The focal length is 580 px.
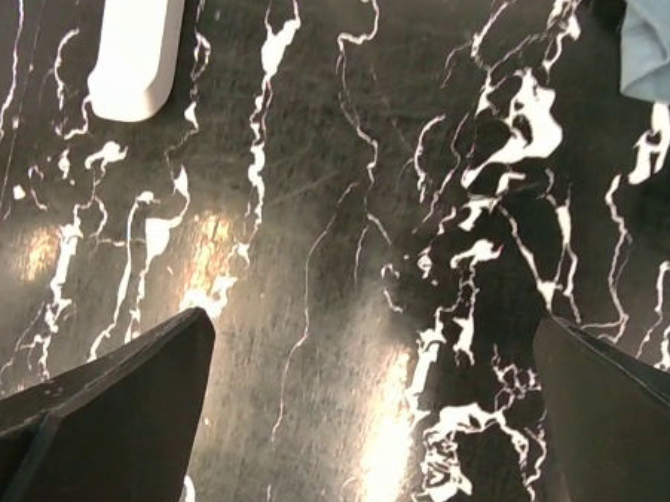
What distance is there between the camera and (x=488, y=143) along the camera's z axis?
26.1 centimetres

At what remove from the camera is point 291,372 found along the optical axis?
28.4 cm

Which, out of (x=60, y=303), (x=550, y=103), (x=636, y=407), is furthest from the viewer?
(x=60, y=303)

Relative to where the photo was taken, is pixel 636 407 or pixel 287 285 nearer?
pixel 636 407

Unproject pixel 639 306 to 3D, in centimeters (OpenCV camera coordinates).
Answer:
(13.6, 2.5, 25.0)

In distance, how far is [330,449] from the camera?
11.08 inches

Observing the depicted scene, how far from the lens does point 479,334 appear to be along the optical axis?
0.869 ft

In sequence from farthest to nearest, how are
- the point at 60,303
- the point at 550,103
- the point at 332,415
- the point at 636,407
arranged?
1. the point at 60,303
2. the point at 332,415
3. the point at 550,103
4. the point at 636,407

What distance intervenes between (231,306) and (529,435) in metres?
0.154

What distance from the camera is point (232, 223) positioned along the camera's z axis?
0.288 m

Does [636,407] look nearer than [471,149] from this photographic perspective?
Yes

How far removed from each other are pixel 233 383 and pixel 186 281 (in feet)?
0.183

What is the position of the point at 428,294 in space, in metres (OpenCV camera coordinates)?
(0.044, 0.020, 0.269)

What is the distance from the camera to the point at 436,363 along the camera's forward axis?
269 mm

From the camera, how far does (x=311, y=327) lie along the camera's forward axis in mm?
281

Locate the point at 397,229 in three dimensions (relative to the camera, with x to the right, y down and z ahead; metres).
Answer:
(0.029, -0.010, 0.271)

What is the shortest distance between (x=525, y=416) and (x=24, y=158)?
281 millimetres

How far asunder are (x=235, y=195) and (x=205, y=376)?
15.3 centimetres

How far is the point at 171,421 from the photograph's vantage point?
0.400 feet

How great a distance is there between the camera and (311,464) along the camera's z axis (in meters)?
0.284

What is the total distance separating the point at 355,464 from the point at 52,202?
202 mm

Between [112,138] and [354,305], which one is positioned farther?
[112,138]

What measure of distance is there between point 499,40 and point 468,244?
9.3 centimetres
